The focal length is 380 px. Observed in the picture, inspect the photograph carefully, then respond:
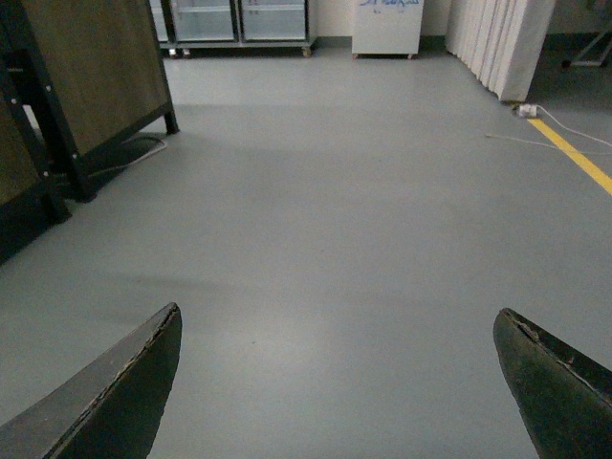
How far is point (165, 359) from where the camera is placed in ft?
0.287

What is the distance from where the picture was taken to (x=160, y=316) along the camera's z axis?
0.291 ft

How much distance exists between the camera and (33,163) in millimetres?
1011

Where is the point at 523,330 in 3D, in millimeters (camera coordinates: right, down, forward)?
(51, 22, 88)

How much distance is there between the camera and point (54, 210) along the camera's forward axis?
109.6 centimetres

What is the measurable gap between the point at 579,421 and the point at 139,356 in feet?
0.286

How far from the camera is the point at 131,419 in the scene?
0.076 m

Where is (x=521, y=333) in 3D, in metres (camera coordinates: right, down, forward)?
(0.050, 0.023, 0.088)

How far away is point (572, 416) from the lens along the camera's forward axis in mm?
74

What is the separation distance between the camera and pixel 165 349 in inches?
3.46

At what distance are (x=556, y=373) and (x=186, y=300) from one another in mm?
835

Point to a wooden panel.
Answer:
[97,67]

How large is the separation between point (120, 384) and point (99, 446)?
1.0 centimetres

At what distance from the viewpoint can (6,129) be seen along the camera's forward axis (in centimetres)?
93.5

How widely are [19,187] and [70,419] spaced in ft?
3.827

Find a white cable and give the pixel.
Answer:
(563, 126)
